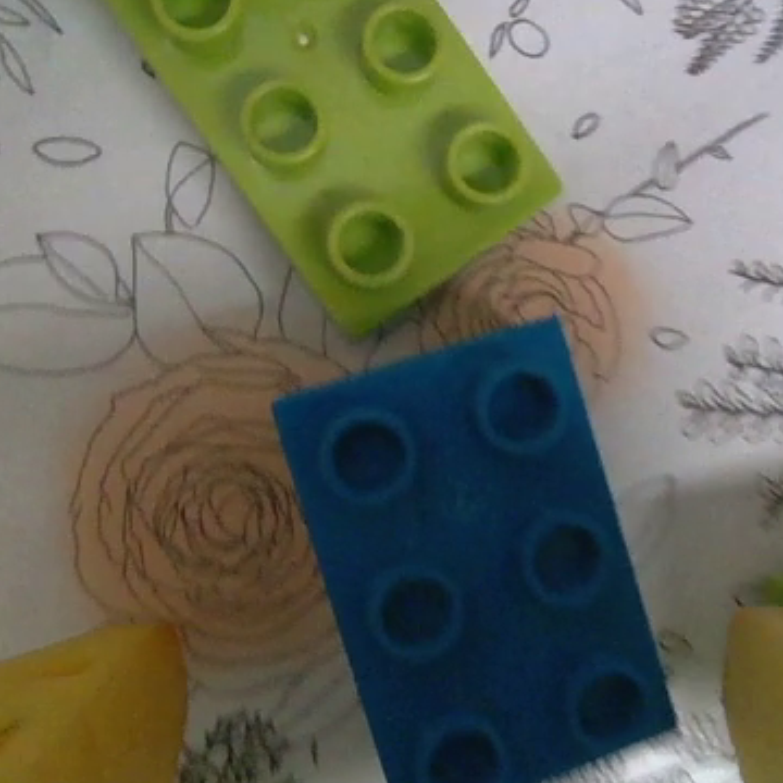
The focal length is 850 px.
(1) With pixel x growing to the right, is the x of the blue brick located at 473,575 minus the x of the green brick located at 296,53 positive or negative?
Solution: positive
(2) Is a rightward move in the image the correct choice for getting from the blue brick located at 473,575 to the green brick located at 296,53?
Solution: no
